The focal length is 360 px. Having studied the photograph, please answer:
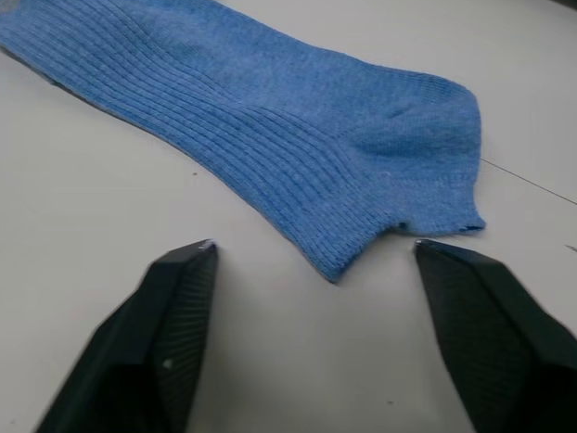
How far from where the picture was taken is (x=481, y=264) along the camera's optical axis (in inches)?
3.01

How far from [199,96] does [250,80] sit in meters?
0.022

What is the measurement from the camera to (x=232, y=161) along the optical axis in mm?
115

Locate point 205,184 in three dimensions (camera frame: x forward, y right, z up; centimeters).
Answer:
(11.7, -2.7, 1.0)

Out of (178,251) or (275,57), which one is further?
(275,57)

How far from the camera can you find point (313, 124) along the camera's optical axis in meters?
0.122

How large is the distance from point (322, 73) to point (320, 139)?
4.1 centimetres

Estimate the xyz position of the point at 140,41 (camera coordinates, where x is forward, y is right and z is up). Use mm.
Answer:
(132, -55, 65)

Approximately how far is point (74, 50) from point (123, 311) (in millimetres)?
106

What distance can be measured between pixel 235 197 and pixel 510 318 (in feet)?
0.261

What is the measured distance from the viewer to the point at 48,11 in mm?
127

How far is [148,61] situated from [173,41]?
0.044 ft

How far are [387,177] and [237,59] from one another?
0.249 feet

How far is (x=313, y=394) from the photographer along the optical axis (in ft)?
0.292

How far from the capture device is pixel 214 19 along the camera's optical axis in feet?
0.496

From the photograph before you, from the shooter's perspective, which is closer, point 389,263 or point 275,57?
point 389,263

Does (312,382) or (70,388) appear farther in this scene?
(312,382)

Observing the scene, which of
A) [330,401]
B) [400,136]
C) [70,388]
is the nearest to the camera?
[70,388]

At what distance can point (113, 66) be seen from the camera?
0.128m

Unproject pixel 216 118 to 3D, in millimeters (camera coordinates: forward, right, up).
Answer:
(122, -24, 33)

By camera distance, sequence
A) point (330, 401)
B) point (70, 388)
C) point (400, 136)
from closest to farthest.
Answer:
point (70, 388) → point (330, 401) → point (400, 136)

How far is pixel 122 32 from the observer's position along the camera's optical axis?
5.11 inches

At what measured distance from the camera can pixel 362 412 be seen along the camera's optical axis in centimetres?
8.8
